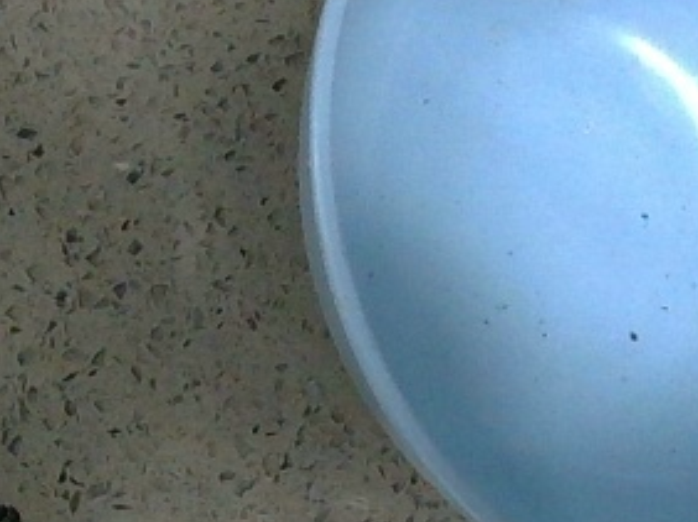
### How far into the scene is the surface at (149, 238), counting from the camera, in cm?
16.8 cm.

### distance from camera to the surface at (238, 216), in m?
0.174 m.

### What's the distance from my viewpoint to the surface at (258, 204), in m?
0.175 m.

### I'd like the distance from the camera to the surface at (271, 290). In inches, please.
6.8 in.

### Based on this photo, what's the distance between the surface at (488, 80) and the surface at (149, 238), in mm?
71 mm.

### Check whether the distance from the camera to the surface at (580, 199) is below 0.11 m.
No.

